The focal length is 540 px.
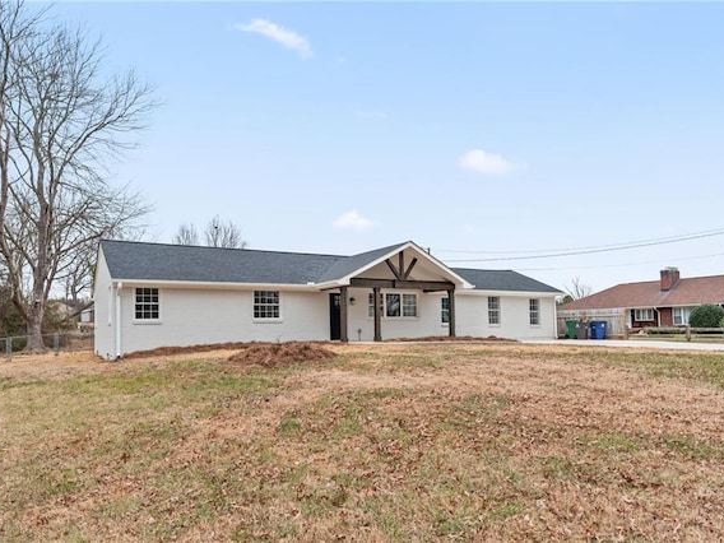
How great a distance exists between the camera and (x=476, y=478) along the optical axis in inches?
218

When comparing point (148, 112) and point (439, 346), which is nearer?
point (439, 346)

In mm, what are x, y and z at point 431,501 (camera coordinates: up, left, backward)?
(-2147, -647, -5077)

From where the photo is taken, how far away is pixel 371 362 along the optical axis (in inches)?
516

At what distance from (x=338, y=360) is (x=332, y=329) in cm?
775

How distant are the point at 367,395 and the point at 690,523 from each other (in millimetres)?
5231

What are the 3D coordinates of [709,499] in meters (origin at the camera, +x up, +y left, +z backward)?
(-2.03, -3.09, -4.88)

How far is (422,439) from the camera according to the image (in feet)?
22.2

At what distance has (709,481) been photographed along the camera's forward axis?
5254 millimetres

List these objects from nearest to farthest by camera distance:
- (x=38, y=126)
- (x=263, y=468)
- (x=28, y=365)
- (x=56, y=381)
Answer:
(x=263, y=468)
(x=56, y=381)
(x=28, y=365)
(x=38, y=126)

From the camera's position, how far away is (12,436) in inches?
318

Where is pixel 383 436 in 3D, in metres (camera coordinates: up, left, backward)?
(-2.10, -0.27, -6.91)

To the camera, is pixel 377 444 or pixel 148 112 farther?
pixel 148 112

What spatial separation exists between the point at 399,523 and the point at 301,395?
4.81 meters

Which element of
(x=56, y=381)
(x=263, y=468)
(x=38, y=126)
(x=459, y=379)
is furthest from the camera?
(x=38, y=126)

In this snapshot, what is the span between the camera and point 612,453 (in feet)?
19.8

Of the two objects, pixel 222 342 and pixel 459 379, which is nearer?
pixel 459 379

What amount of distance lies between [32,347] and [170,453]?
21403mm

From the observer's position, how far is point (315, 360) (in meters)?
13.3

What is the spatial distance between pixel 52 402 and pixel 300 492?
23.7ft

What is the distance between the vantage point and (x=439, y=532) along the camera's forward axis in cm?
453

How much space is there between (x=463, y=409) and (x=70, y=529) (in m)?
5.15

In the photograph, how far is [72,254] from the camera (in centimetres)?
3039
